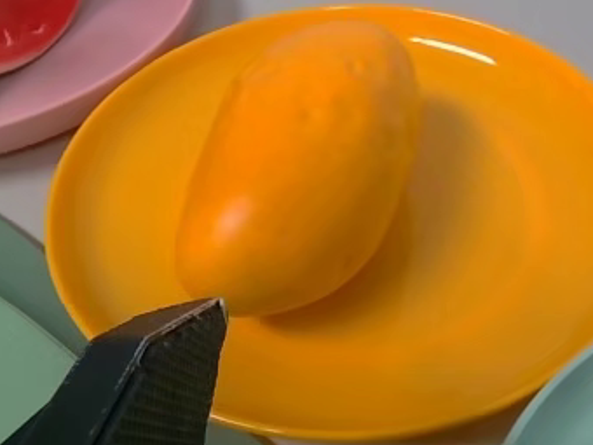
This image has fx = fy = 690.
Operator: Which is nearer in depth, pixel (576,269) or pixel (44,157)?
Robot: Looks like pixel (576,269).
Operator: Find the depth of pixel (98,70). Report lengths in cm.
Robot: That's 30.4cm.
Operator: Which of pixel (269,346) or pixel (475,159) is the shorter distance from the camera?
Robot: Pretty sure it's pixel (269,346).
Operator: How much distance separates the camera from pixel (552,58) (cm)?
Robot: 25.3cm, roughly.
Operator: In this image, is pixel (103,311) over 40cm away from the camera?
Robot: nope
